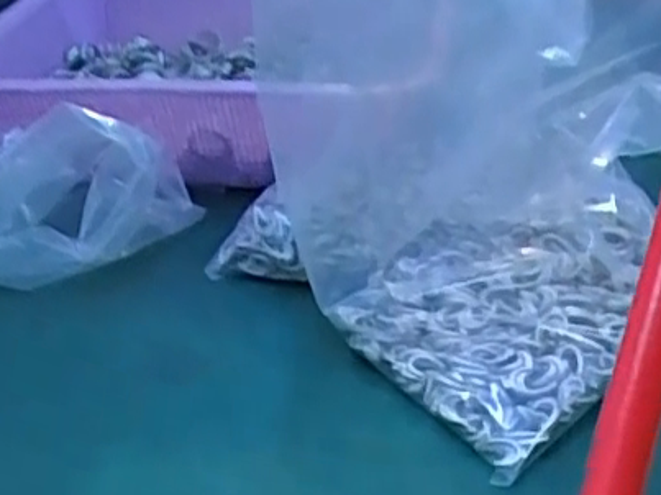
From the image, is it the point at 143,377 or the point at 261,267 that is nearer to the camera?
the point at 143,377

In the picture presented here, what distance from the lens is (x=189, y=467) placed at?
384 mm

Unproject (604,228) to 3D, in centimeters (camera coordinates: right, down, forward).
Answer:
(12.9, -0.9, 43.9)

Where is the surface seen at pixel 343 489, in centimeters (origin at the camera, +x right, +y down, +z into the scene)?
(0.5, 9.4, 36.3)

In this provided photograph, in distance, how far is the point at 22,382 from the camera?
1.422ft

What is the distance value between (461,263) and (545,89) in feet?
0.307

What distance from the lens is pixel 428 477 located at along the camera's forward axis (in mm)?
365

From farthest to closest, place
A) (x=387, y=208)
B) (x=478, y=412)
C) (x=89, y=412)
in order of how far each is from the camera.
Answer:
(x=387, y=208) → (x=89, y=412) → (x=478, y=412)

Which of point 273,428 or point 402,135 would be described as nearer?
point 273,428

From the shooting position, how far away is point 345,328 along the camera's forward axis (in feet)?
1.412

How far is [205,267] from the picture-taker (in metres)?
0.497

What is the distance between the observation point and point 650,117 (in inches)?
14.14

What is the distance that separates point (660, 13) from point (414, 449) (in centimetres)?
19.4

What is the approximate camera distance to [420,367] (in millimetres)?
400

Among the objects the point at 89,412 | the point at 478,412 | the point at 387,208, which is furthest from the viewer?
the point at 387,208

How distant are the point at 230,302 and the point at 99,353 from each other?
7.4cm

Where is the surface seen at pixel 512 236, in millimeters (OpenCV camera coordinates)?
(86, -5, 442)

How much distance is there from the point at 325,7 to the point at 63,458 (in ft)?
1.256

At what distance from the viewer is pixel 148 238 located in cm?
52.8

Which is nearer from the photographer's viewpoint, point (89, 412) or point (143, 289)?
point (89, 412)

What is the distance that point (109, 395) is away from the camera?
16.67 inches

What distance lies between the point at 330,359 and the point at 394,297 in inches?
1.61
